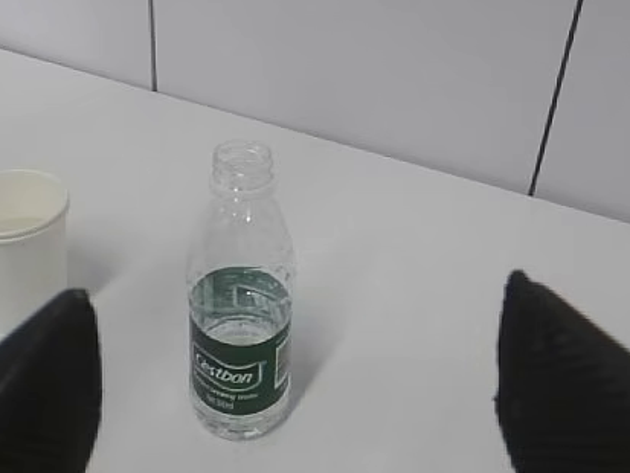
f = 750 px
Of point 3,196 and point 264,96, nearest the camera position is point 3,196.
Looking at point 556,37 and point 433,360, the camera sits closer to point 433,360.
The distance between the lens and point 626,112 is 24.1 inches.
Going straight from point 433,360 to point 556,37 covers 11.3 inches.
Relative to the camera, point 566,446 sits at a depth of 3.8 inches.
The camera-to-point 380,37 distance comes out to 26.5 inches.
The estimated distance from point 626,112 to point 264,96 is 13.7 inches.
